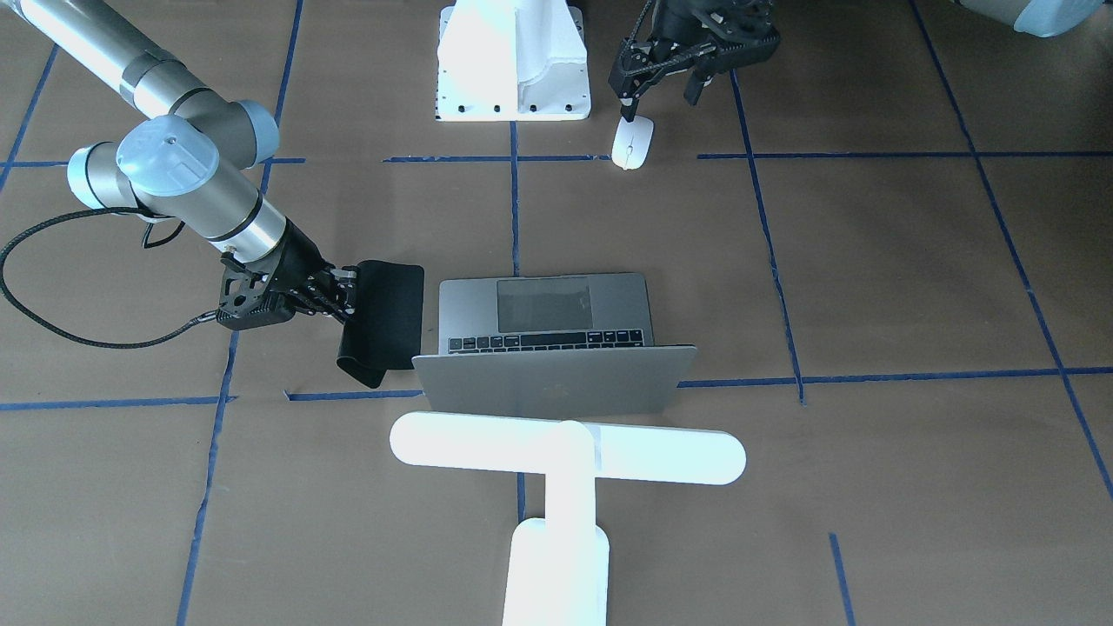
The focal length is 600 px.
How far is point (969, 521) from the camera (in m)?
0.79
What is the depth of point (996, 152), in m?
1.06
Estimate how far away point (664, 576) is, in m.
0.75
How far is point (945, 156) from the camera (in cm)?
103.8
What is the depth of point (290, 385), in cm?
82.3
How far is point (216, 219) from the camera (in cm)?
59.7
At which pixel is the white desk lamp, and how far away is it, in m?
(558, 567), 0.421 m
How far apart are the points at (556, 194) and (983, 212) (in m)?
0.71
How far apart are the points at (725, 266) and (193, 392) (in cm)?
78.4
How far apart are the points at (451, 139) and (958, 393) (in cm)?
86.9
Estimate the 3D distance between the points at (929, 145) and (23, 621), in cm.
147.7
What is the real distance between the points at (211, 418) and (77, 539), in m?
0.20
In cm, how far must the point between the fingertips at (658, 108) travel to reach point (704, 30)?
13.8
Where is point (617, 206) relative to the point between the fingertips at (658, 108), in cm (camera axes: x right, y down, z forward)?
-2.8, 7.8, 22.8
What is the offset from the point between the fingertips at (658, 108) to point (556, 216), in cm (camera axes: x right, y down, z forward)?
-12.7, 9.7, 21.8
